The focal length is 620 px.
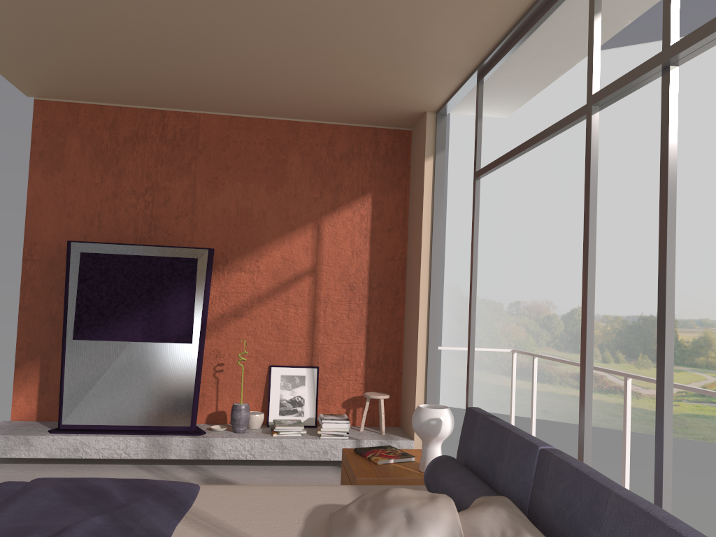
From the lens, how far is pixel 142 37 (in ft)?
13.7

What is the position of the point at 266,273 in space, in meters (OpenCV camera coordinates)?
(-0.86, 0.05, 5.81)

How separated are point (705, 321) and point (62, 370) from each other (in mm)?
19119

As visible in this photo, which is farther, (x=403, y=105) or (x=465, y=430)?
(x=403, y=105)

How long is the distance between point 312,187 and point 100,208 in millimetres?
1937

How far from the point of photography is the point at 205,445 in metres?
5.10

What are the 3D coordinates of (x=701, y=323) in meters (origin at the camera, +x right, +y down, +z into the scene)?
(10.56, 1.69, 19.06)

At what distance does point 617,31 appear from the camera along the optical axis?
12.4 feet

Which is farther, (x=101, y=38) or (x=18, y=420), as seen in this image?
(x=18, y=420)

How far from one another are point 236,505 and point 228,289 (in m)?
3.33

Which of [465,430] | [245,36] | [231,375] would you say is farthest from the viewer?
[231,375]

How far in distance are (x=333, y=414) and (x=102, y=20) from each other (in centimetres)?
362

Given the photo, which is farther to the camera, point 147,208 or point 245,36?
point 147,208

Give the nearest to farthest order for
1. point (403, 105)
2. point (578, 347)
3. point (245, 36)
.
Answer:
point (245, 36) < point (403, 105) < point (578, 347)

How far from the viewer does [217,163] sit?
5.80 m

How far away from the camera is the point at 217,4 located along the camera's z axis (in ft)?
12.0

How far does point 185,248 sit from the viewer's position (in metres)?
5.34

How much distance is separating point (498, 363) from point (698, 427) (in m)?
6.48

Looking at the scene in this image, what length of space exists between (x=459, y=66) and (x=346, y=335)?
8.75 feet

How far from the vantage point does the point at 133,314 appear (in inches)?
205

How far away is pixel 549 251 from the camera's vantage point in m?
21.6

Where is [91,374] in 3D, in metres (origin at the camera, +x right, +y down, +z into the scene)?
(-2.20, 0.87, 5.12)

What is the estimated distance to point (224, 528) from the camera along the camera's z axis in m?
2.35
